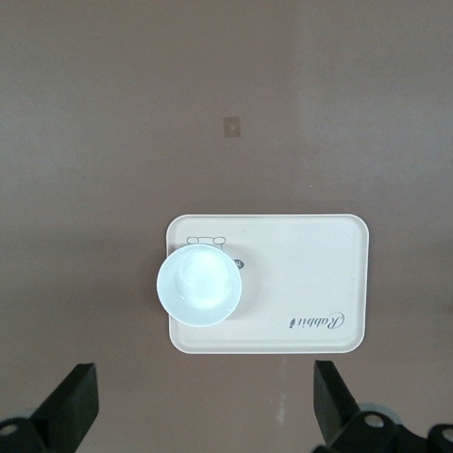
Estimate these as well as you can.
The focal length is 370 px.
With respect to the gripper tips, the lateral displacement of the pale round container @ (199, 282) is 3.7 centimetres to the left.
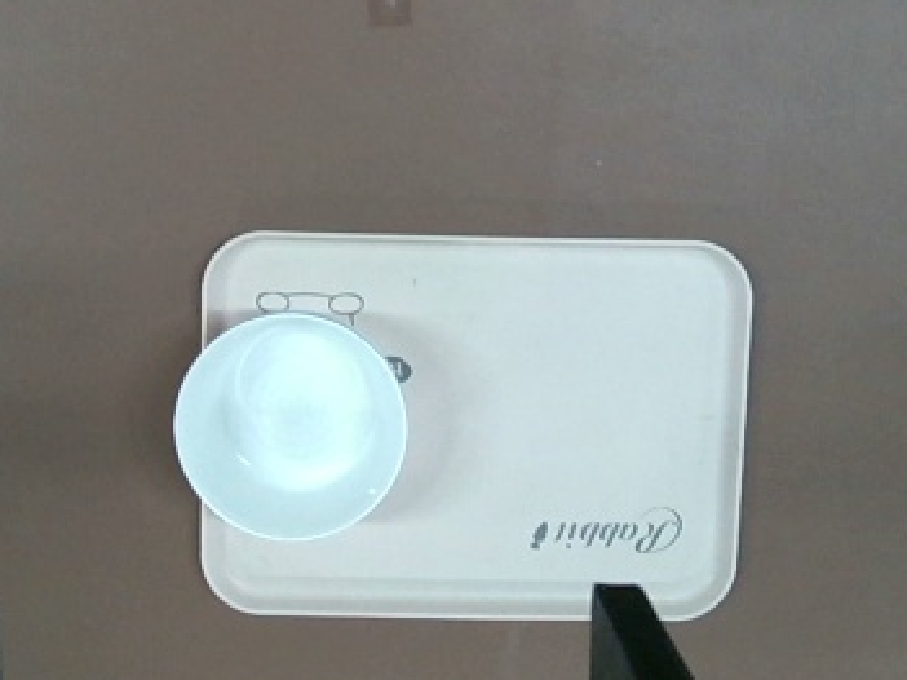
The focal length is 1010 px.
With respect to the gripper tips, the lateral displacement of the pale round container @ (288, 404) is 3.1 centimetres to the left.
